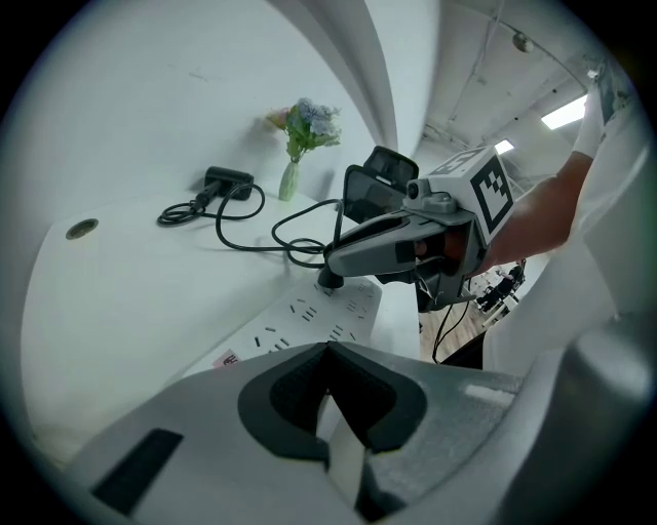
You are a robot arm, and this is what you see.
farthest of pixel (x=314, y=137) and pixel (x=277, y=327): pixel (x=314, y=137)
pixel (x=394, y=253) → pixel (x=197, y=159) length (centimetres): 50
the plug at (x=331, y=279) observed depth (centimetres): 16
